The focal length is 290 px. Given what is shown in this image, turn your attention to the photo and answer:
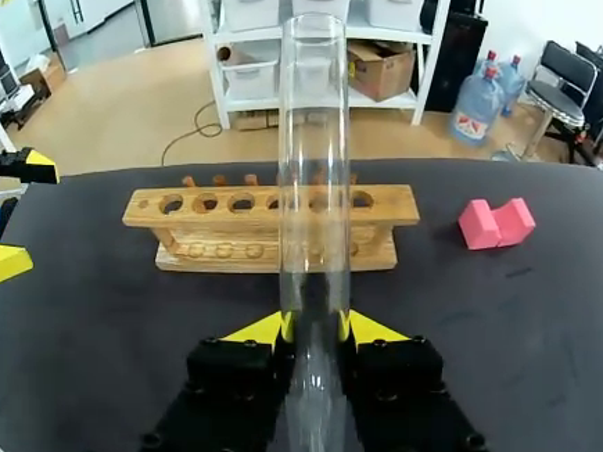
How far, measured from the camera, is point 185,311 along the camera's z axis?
0.258 meters

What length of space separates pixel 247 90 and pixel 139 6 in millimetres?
2353

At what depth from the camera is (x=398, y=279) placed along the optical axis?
10.76 inches

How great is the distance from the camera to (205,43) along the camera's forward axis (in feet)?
3.794

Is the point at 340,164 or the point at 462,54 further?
the point at 462,54

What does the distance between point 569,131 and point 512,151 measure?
1035 mm

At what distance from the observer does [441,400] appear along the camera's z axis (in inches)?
2.40

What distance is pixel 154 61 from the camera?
234.6 centimetres

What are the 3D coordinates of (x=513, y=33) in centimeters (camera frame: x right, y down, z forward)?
(148.4, -135.0, 132.3)

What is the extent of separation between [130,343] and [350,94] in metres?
1.575

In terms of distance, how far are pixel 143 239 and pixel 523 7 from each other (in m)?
2.395

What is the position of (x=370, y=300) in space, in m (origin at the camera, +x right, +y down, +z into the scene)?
(0.064, 0.070, 0.263)

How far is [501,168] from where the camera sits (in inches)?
14.11

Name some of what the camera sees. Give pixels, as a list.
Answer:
- clear glass test tube (315, 162)

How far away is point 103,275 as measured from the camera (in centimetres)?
27.6

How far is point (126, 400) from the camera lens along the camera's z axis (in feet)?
0.664

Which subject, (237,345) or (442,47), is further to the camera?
(442,47)
